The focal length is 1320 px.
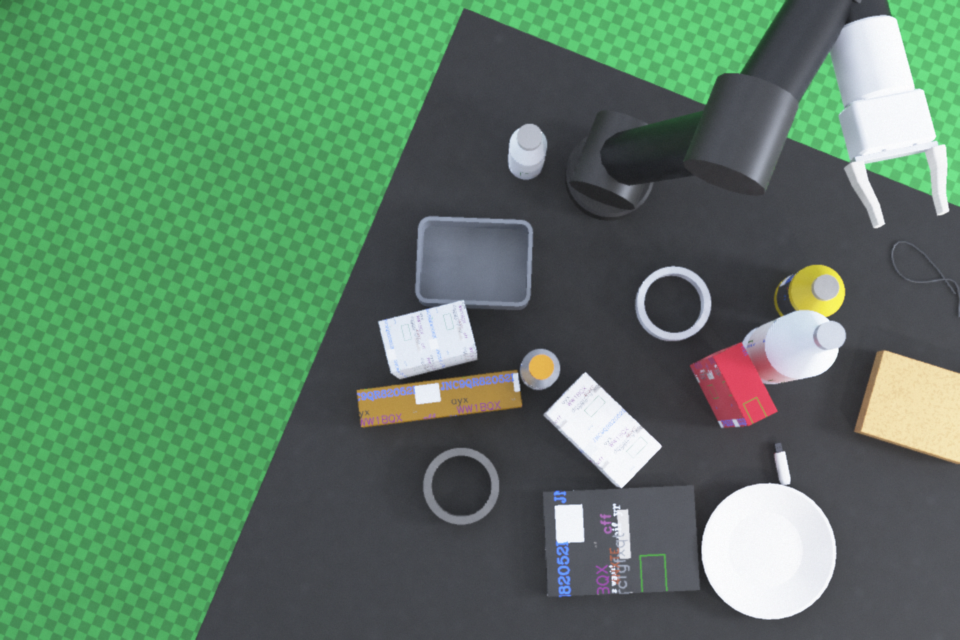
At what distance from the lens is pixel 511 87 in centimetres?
172.3

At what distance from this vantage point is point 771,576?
1.660m

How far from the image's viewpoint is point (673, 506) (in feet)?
5.424

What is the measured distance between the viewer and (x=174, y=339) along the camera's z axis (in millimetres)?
2467

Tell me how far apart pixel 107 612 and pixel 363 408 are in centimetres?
103.4

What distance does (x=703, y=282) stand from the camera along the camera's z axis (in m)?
1.674

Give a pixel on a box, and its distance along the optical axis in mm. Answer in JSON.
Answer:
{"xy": [733, 387], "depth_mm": 1514}

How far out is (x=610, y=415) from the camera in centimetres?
161.4

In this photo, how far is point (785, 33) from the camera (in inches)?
51.92

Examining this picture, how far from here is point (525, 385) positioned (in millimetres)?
1687

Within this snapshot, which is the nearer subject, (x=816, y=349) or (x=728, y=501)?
(x=816, y=349)

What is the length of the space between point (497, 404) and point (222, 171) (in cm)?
106.2

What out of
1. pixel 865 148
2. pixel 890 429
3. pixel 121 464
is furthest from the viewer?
pixel 121 464

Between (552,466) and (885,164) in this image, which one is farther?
(885,164)

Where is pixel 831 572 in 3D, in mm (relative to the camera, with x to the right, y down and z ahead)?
(435, 313, 1640)

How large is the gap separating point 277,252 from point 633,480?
1042 millimetres

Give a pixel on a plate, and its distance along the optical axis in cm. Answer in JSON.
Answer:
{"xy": [768, 551], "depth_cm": 166.3}

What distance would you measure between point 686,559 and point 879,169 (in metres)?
1.137

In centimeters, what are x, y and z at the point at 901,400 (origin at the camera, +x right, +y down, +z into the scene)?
(52.6, 10.0, 165.3)
